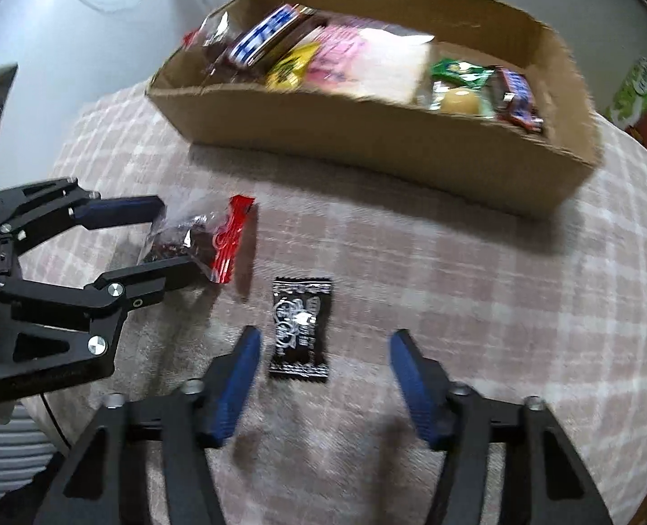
Which would the camera see as farther away: point (295,243) or the box located at (366,130)? point (295,243)
Which would the camera see as farther away: point (484,270) or point (445,405)? point (484,270)
Which would the camera see as farther away: point (343,169) or point (481,392)? point (343,169)
Less than 2.7 inches between the lens and the small black candy located at (301,327)? no
From this vantage point, how far off is point (415,62), in inches? Leave out the unit. 4.9
Camera-to-point (352,471) range, in inches? Leave out the unit. 4.2
